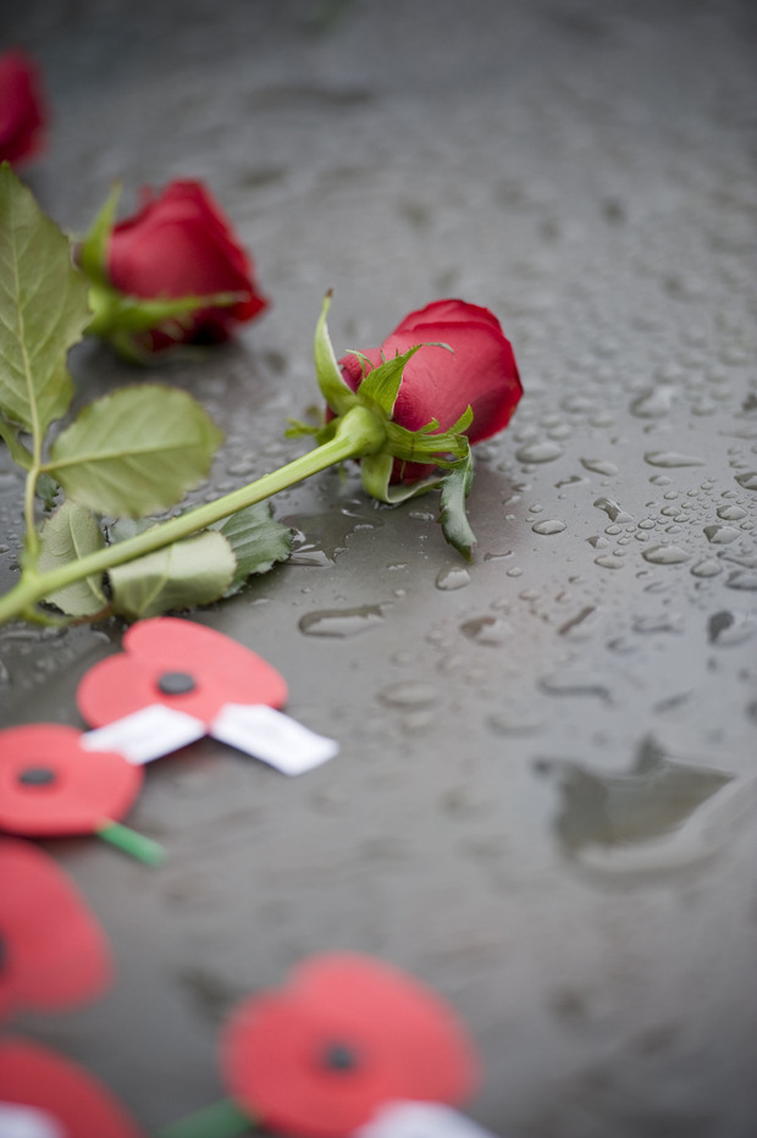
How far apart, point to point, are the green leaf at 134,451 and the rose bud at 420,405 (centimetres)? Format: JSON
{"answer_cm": 7.5}
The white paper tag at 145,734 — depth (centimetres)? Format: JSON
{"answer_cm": 33.1}
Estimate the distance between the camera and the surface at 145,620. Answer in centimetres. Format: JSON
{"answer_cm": 35.9}
